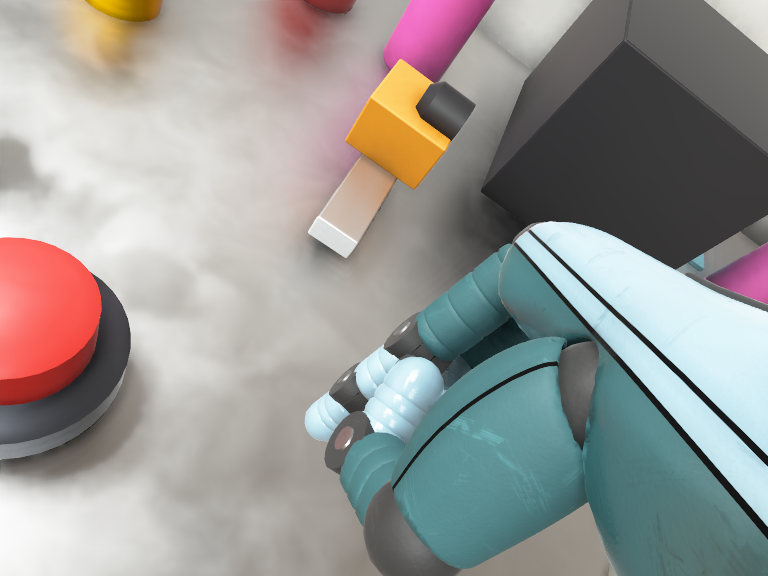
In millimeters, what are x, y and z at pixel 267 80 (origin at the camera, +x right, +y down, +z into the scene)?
(-105, -187, 495)

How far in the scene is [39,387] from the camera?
23.8 cm

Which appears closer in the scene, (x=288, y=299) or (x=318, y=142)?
(x=288, y=299)

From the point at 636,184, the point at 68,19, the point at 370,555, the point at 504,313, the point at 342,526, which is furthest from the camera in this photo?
the point at 636,184

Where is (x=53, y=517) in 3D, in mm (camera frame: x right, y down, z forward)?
(-161, 112, 267)

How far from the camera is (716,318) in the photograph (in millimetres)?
68

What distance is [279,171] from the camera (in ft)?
1.47

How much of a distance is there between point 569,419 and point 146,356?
11.84 inches

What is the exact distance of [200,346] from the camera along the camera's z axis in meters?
0.34

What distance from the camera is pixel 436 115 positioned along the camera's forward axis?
418mm

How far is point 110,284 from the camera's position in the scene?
0.34 metres

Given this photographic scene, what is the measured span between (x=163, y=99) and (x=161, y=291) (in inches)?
6.74

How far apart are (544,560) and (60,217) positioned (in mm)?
394

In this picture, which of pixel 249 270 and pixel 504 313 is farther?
pixel 249 270

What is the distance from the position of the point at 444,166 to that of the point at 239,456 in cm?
35.2

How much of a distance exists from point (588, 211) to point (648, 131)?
9.5 centimetres

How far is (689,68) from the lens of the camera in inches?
17.92

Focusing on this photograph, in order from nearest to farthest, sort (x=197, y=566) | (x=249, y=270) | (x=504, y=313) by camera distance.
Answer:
(x=504, y=313), (x=197, y=566), (x=249, y=270)

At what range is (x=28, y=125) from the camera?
14.33 inches

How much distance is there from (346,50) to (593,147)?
27.2 cm

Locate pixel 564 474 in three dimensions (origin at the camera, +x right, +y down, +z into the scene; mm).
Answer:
(25, 26, 75)

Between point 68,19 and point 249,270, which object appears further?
point 68,19

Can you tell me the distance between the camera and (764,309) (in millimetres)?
76
